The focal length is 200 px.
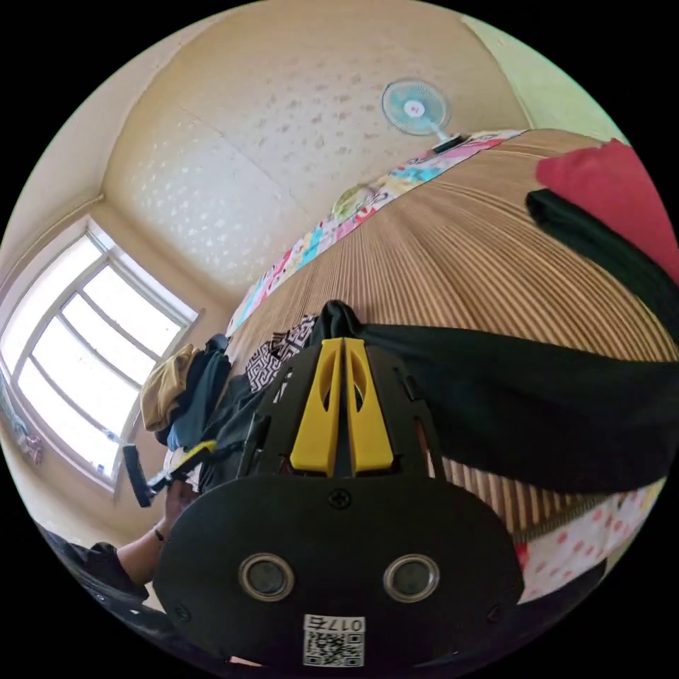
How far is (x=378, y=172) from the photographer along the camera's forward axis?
1.06 metres

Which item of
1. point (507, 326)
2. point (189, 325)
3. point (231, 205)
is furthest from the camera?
point (189, 325)

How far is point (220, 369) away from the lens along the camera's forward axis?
68.2 centimetres

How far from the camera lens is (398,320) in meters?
0.26

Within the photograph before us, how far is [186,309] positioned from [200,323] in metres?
0.24

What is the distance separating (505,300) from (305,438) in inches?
8.92

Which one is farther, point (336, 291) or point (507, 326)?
point (336, 291)

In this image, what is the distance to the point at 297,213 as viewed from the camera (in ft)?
4.34

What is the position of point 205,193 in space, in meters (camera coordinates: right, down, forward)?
(-1.098, -1.262, 1.120)

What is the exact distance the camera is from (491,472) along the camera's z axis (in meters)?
0.10

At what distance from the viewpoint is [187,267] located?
1.62 meters

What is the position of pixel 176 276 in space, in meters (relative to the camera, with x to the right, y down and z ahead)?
(-1.721, -0.737, 1.615)

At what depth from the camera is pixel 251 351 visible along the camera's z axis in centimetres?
63.8

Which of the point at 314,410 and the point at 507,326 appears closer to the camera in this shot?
the point at 314,410

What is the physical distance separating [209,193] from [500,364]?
6.588ft

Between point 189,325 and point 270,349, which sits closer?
point 270,349

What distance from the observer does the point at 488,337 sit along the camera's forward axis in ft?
0.51

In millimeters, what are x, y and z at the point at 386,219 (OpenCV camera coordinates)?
(149, -391, 530)

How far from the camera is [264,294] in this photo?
44.70 inches

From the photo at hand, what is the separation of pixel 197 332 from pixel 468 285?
215.3cm

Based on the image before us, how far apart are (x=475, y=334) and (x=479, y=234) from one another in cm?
19.8

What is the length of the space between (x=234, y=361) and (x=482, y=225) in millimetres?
870

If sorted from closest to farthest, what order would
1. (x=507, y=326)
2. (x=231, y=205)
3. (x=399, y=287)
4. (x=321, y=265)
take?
(x=507, y=326)
(x=399, y=287)
(x=321, y=265)
(x=231, y=205)
